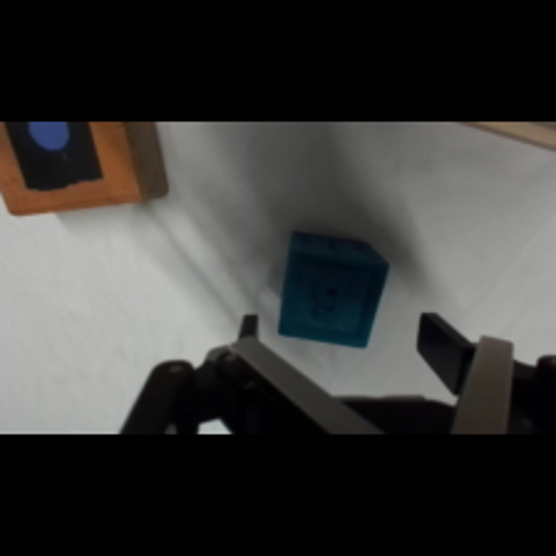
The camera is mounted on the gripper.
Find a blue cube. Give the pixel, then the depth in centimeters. (328, 289), 18 cm
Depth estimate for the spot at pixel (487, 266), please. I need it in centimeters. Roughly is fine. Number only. 21
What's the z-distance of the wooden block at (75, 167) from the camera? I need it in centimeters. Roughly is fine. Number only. 17
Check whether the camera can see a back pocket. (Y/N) N.
